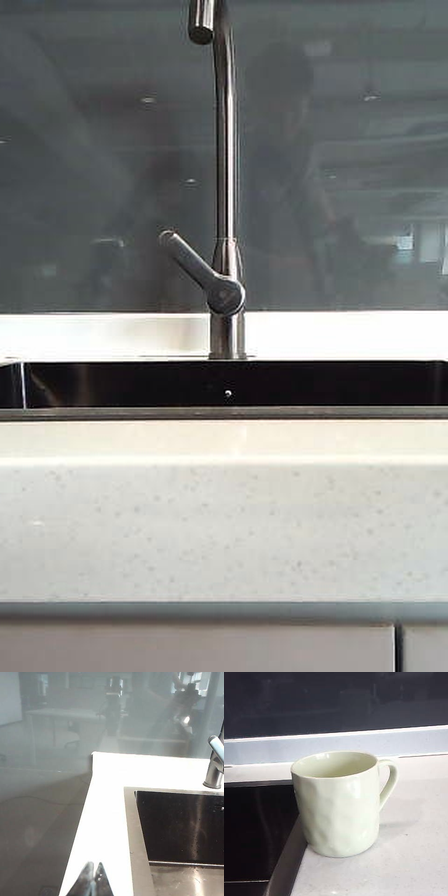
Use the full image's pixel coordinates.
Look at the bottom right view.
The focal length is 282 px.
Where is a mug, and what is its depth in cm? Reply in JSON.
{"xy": [338, 802], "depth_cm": 26.2}
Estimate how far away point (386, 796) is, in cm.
33.6
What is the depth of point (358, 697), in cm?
56.1
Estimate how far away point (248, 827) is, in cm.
47.1
